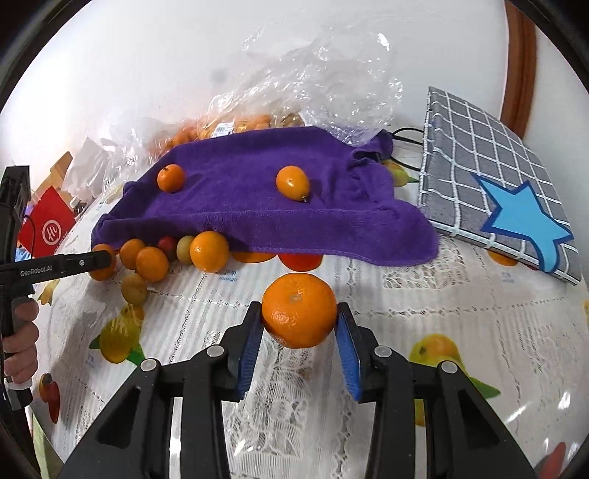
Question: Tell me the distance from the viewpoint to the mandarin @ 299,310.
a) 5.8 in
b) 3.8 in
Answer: b

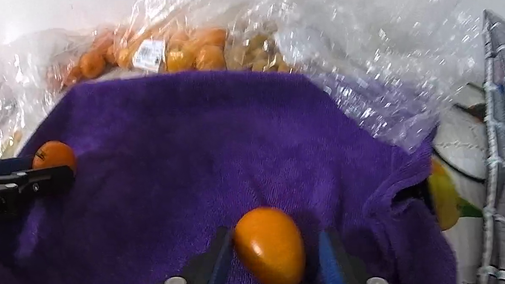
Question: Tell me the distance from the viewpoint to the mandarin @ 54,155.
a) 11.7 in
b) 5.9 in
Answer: b

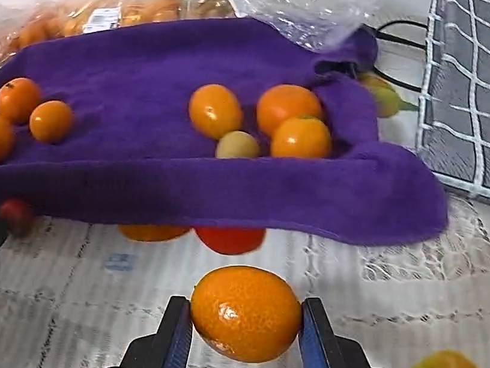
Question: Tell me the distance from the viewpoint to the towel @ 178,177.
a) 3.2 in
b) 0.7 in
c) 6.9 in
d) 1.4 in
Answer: c

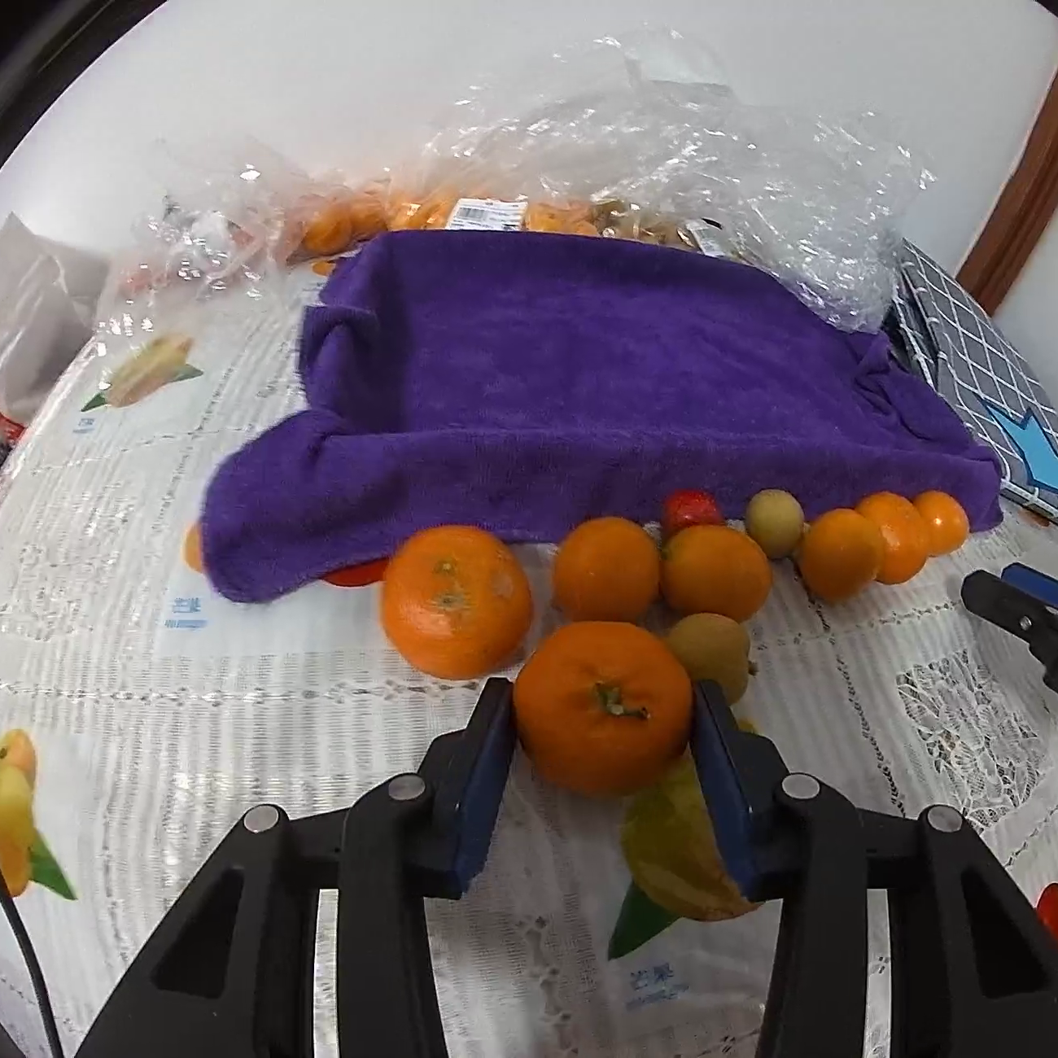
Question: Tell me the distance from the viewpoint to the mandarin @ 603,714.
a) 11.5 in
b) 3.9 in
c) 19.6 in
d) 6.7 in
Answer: b

